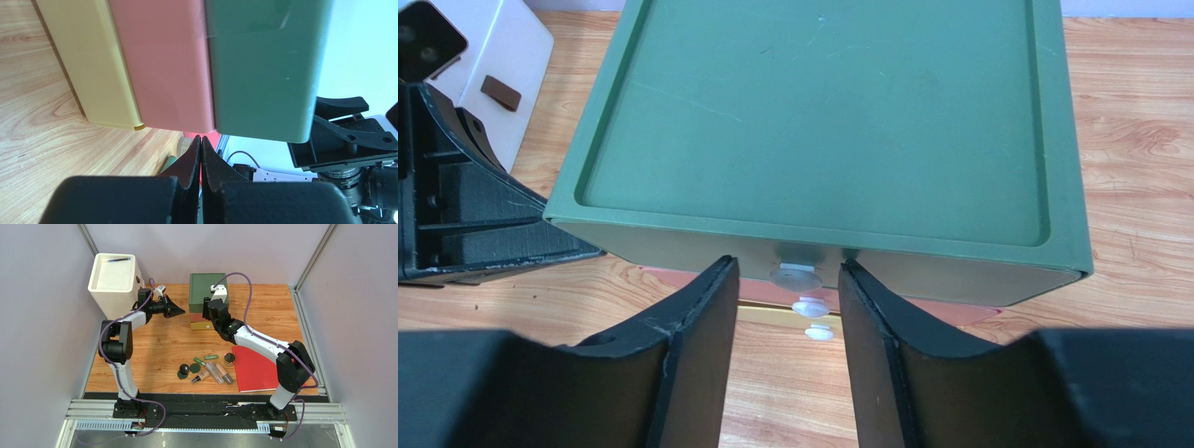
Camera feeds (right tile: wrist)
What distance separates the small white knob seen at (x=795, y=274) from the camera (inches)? 5.6 inches
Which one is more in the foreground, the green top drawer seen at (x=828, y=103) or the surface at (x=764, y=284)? the green top drawer seen at (x=828, y=103)
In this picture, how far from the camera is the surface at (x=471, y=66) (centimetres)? 38.8 centimetres
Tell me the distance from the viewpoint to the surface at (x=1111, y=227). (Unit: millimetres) 332 millimetres
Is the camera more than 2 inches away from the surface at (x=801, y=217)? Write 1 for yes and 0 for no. 1
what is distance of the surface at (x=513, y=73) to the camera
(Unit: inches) 17.3 inches
